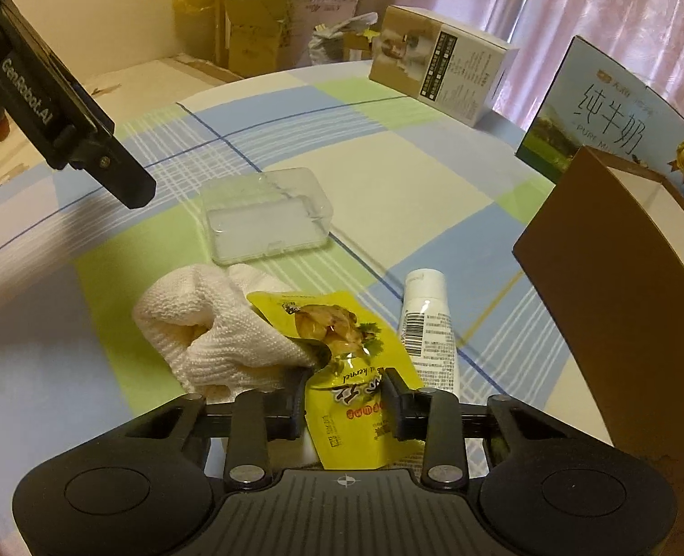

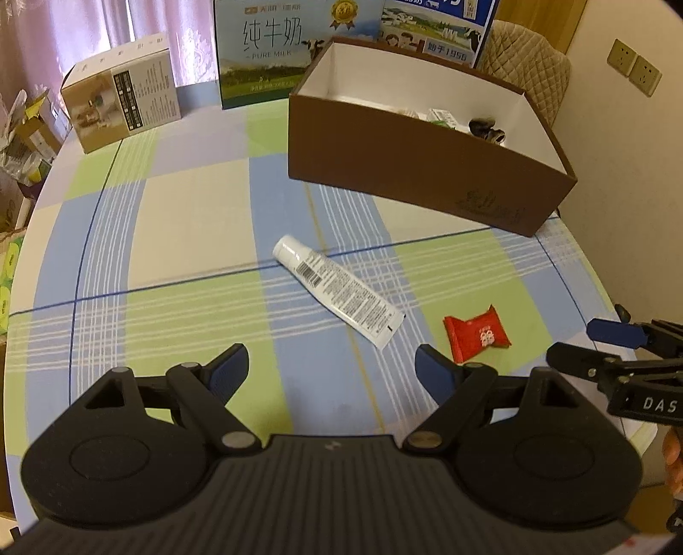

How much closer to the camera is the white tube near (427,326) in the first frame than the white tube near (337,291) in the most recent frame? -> 12.1 cm
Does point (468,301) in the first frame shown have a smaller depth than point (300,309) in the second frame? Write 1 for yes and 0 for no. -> 1
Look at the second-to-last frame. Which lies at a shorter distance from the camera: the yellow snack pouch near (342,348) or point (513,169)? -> the yellow snack pouch near (342,348)
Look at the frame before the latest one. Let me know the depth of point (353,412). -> 12.7 cm
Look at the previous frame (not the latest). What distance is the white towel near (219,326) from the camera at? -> 11.4 cm
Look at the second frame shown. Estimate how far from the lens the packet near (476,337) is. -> 27.5 cm
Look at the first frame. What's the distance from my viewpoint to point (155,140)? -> 27.6 cm
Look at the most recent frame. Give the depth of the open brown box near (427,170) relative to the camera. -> 33.1 cm
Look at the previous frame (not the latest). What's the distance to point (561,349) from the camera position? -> 20.6 cm
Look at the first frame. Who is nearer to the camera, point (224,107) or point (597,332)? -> point (597,332)
